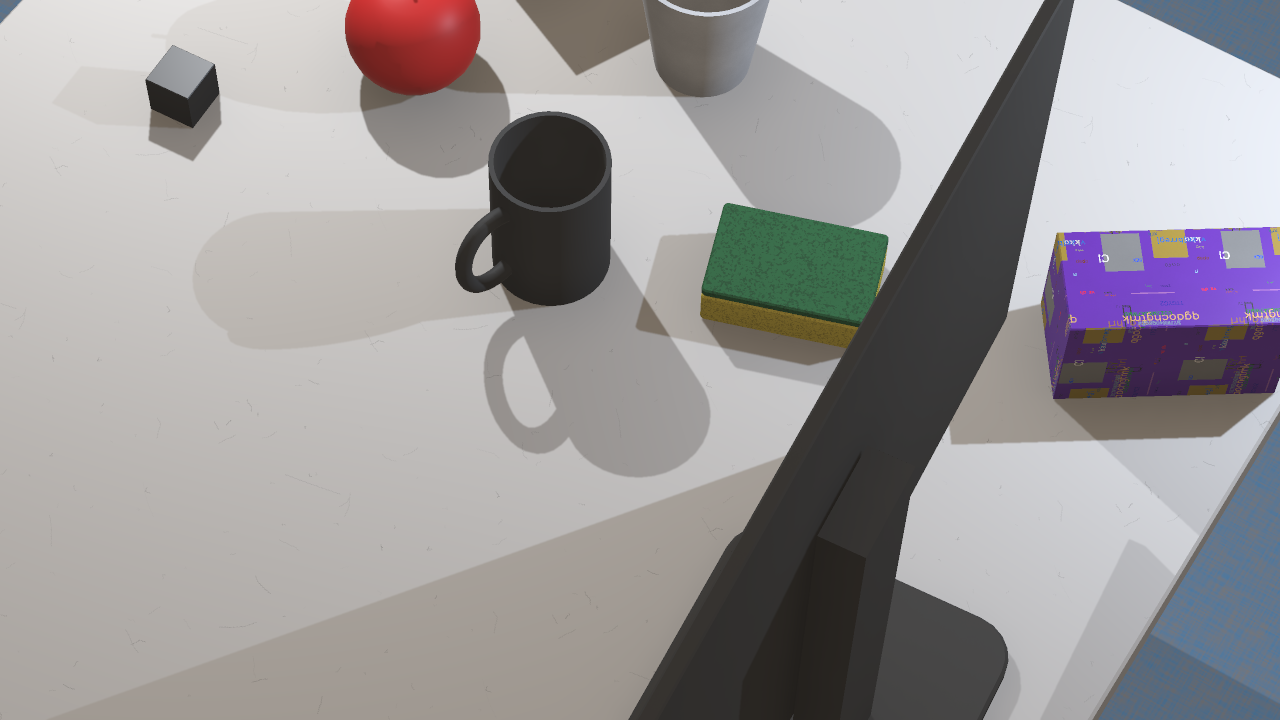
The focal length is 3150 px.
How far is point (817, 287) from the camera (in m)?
1.82
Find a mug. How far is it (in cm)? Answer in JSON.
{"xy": [541, 237], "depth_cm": 179.2}
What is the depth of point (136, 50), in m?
1.95
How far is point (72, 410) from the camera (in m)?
1.81
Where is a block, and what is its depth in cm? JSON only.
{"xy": [182, 86], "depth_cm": 189.5}
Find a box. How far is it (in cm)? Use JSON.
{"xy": [1163, 312], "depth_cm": 176.6}
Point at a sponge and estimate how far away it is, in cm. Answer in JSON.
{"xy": [792, 275], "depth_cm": 182.8}
